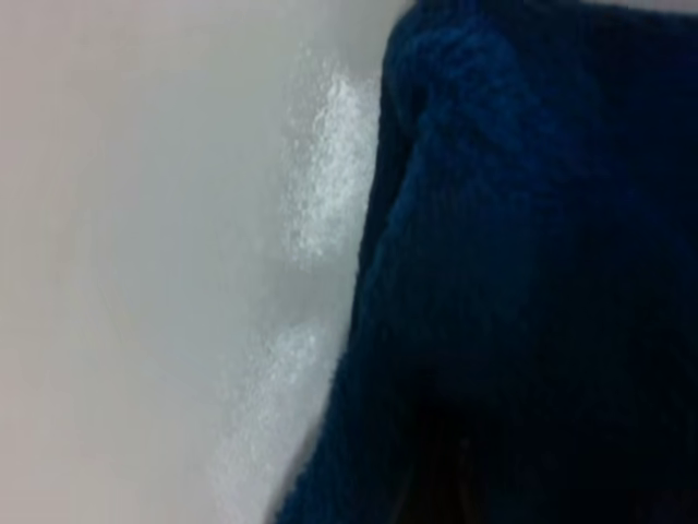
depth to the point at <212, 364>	12.8 cm
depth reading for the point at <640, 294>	11.0 cm
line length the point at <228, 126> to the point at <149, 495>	7.7 cm
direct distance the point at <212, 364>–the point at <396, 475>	4.1 cm
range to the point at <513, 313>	11.2 cm
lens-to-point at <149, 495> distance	13.7 cm
